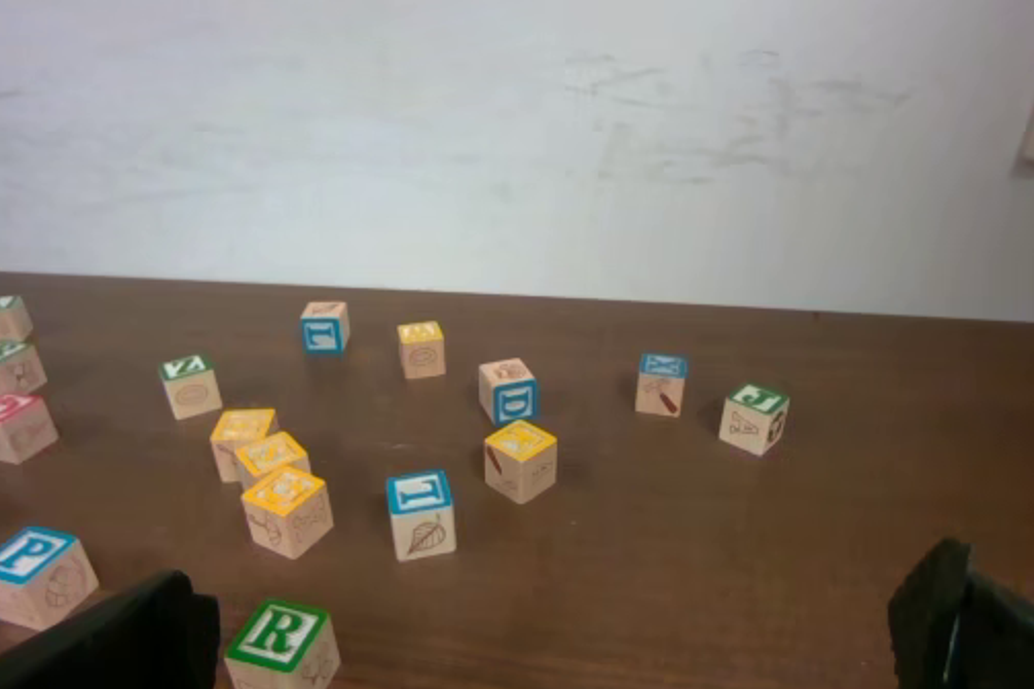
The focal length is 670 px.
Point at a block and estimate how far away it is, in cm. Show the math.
Pixel: (282, 655)
Endpoints: (239, 633), (328, 683)
Size in pixels = sqrt((328 - 239)^2 + (683 - 633)^2) = 102 px
True size: about 4.1 cm
Distance = focal length * true size / size in pixels = 670 * 4.1 / 102 = 26.9 cm
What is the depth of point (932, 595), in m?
0.09
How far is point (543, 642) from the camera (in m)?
0.29
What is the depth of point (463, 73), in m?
0.54
